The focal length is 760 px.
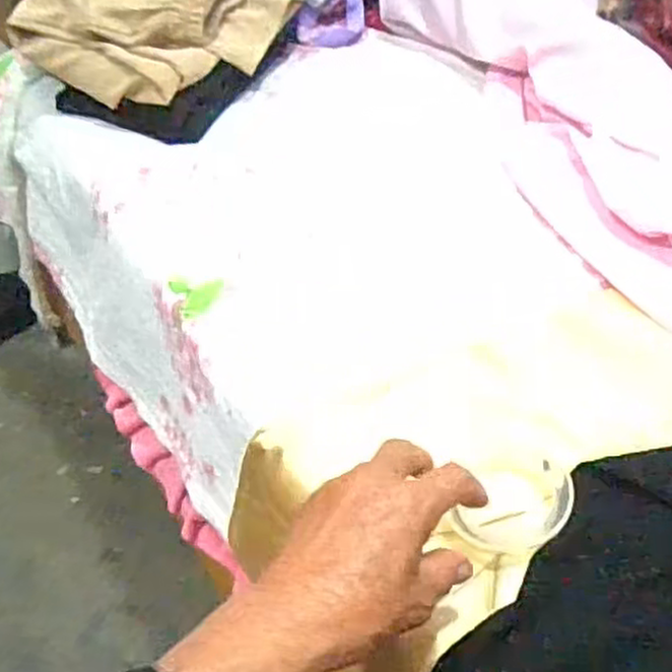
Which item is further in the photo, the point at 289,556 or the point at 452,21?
the point at 452,21

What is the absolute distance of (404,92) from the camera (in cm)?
88.6

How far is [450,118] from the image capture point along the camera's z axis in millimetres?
829

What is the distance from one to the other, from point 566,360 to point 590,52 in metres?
0.393

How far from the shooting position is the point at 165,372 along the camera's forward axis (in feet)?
2.296

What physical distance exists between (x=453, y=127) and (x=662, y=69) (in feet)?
0.685

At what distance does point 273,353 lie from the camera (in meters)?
0.596

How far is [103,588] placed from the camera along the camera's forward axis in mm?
969

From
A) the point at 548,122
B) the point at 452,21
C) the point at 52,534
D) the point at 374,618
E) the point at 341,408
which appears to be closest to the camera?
the point at 374,618

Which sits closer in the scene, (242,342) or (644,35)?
(242,342)

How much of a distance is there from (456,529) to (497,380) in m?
0.145

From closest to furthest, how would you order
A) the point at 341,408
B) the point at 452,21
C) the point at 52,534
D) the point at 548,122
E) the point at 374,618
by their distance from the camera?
the point at 374,618 < the point at 341,408 < the point at 548,122 < the point at 452,21 < the point at 52,534

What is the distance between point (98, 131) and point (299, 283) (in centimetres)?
33.9

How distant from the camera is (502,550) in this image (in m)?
0.462

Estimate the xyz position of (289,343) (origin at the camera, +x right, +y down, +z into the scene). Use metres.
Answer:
(-0.037, 0.006, 0.606)

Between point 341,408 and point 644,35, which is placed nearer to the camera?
point 341,408

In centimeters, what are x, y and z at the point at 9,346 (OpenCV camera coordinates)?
(-55.7, 1.8, 127.2)

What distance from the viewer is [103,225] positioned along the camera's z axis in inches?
29.13

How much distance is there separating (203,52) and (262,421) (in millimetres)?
451

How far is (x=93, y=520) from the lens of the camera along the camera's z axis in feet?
3.453

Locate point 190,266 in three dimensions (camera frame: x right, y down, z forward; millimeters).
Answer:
(-126, -60, 654)

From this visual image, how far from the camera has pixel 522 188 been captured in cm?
73.6

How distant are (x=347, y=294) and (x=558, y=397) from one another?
7.55 inches
